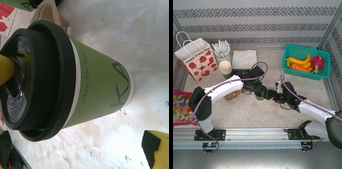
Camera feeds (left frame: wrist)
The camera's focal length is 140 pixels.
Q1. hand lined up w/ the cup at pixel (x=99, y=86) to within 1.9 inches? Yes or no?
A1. yes

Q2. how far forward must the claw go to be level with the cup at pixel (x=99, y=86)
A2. around 22 millimeters

